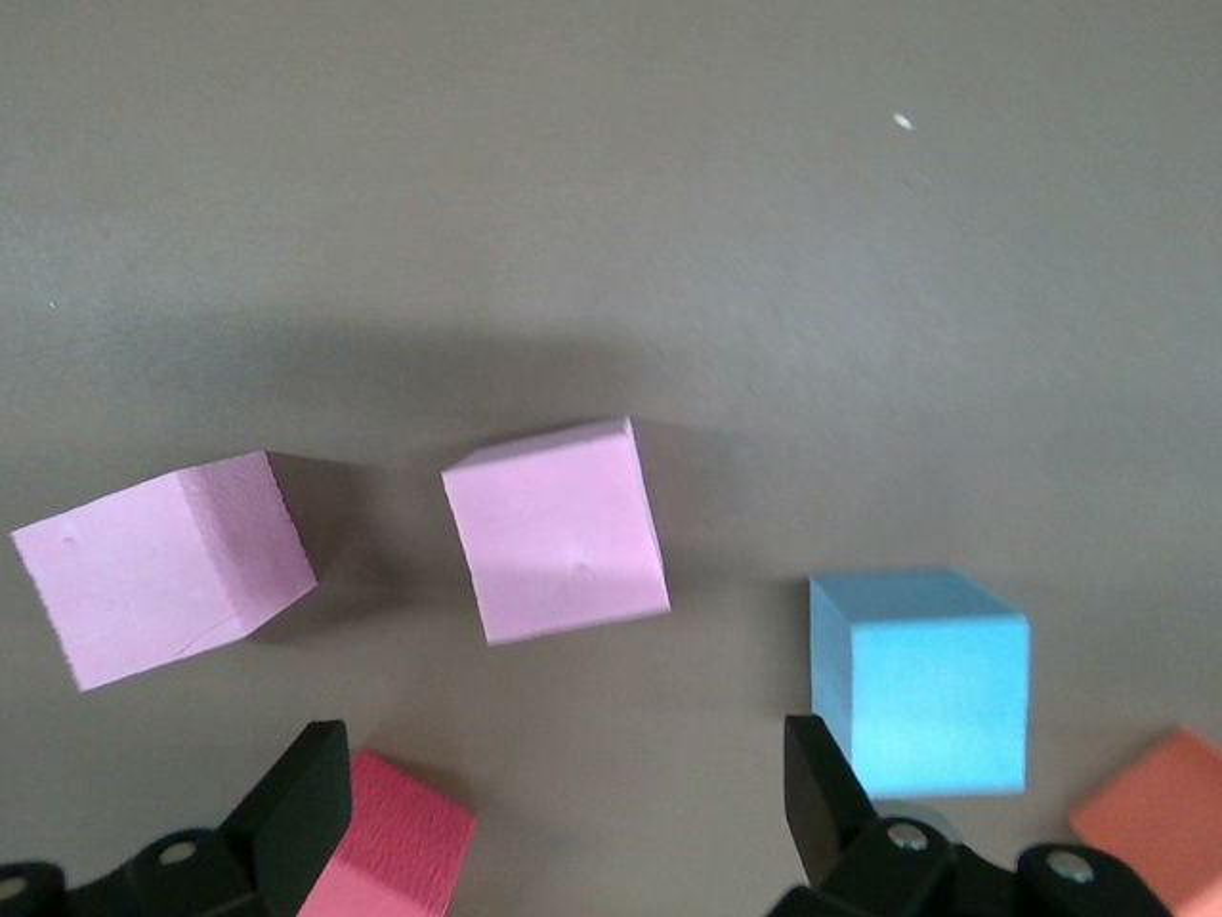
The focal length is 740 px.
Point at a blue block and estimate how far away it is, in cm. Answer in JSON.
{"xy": [919, 654], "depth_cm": 24.4}
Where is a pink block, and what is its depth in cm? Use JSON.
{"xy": [155, 574], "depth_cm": 24.7}
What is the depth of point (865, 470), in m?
0.292
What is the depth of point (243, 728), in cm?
31.6
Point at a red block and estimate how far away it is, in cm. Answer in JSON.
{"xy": [1156, 816], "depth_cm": 28.2}
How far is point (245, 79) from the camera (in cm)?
27.6
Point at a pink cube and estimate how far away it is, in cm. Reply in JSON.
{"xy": [396, 860], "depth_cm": 27.6}
